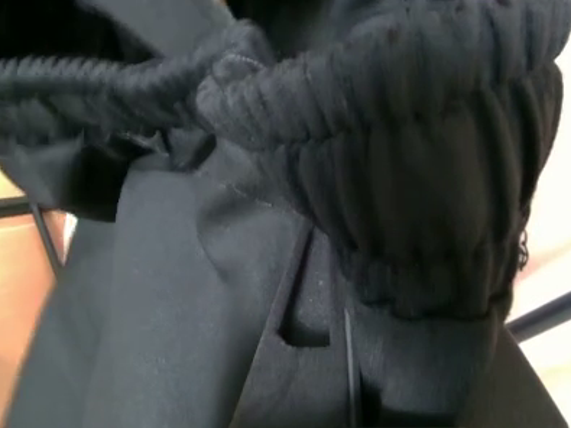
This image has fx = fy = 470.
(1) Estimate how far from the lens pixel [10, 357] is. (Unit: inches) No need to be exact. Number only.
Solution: 40
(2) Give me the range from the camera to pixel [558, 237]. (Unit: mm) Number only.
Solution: 515
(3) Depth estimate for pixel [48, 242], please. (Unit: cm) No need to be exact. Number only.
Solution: 118
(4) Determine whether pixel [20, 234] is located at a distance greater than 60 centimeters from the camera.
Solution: Yes
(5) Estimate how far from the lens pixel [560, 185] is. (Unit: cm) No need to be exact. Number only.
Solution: 53
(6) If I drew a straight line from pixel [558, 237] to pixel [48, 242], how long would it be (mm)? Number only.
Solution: 1113
